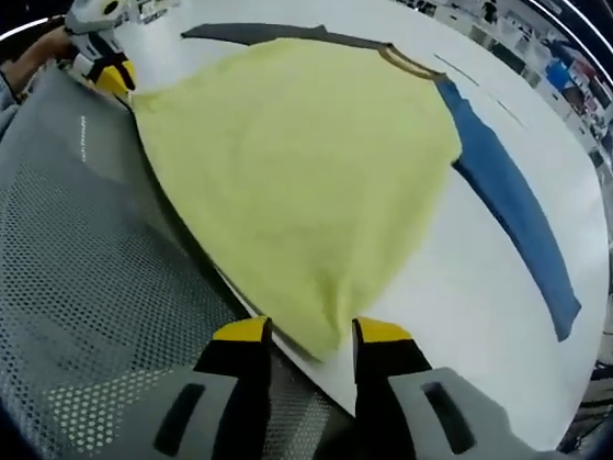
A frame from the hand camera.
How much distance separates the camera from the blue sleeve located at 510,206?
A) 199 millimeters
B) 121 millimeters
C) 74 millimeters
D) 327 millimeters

A) 199 millimeters

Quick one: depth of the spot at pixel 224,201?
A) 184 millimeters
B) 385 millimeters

A) 184 millimeters

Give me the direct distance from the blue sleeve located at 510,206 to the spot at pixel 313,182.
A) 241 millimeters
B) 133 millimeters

A) 241 millimeters

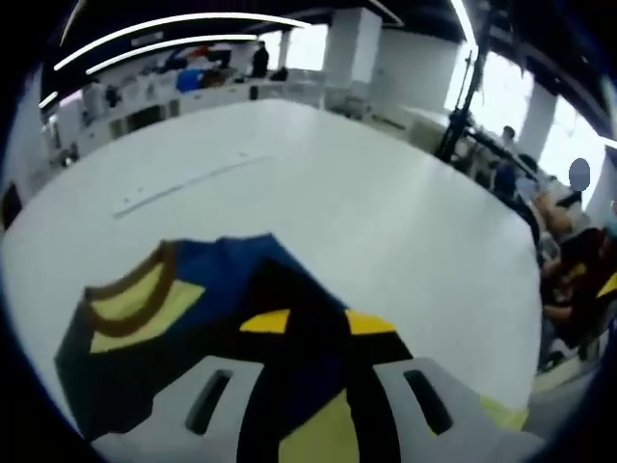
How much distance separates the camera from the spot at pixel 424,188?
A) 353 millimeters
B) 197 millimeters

A) 353 millimeters

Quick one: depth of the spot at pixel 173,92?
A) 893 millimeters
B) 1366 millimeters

B) 1366 millimeters

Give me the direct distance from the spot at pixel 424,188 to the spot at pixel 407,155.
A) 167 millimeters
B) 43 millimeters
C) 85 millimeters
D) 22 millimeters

A) 167 millimeters

